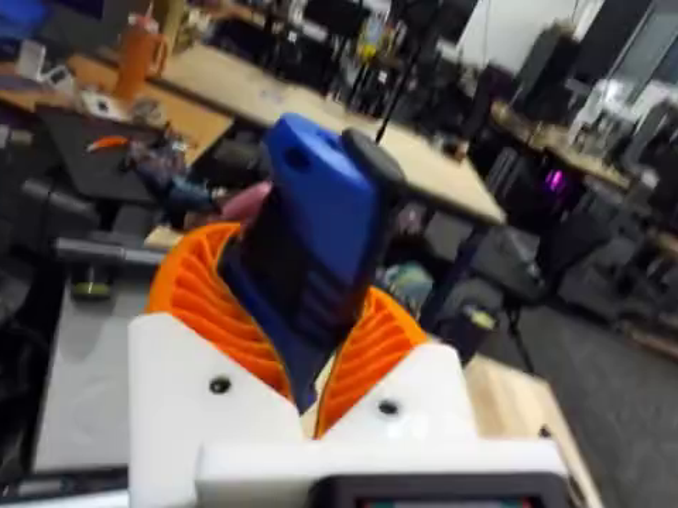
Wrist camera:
Question: Pixel (602,322) is how far from the camera? (Unit: m) Number only.
Answer: 3.81

Question: 7m — is pixel (432,146) closer than that to the camera? Answer yes or no.
Answer: Yes.

Question: What's the 3D distance pixel (602,322) to pixel (640,322)? (Unit: m) Number only.
Answer: 0.35

Question: Which is closer to where the photo was taken from, pixel (254,297) or pixel (617,337)?
Answer: pixel (254,297)

Question: what is distance of pixel (657,220) to the camera
(Unit: m) Number only.
Answer: 4.05

